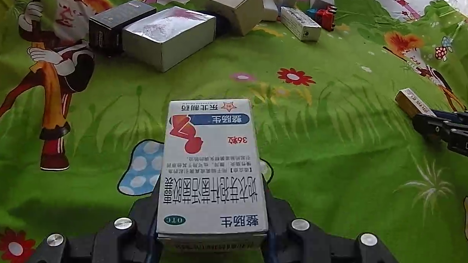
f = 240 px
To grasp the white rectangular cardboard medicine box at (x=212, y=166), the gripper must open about 3.9 cm.
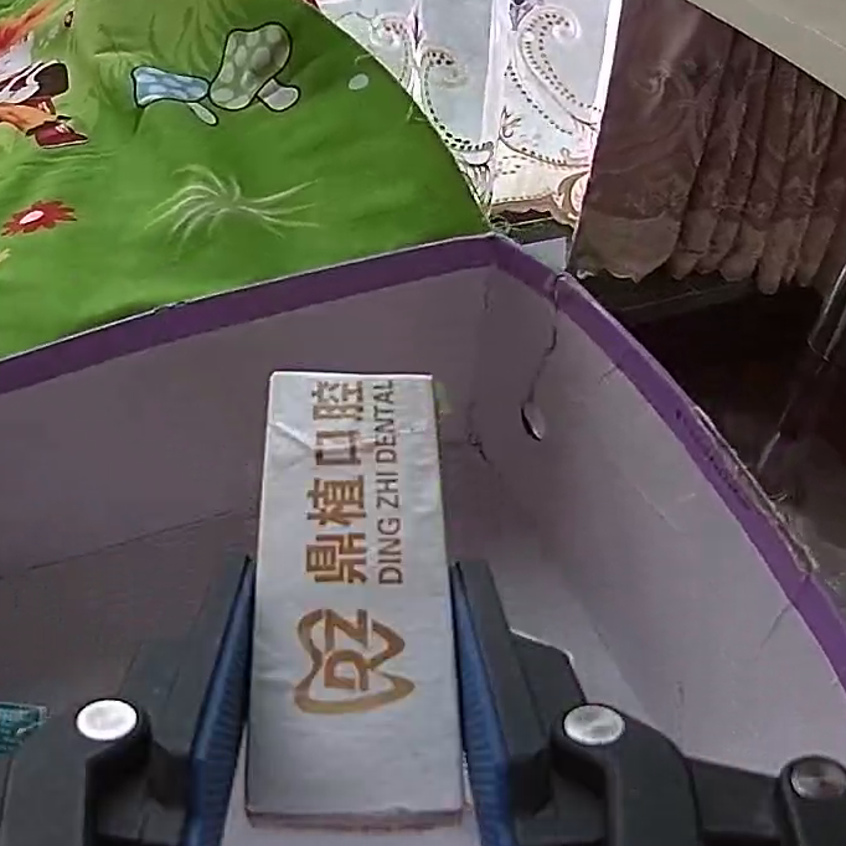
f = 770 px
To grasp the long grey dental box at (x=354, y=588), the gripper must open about 2.8 cm.
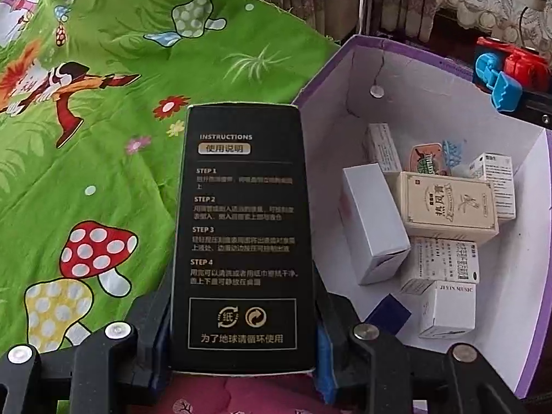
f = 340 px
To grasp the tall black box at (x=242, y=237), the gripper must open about 3.7 cm.
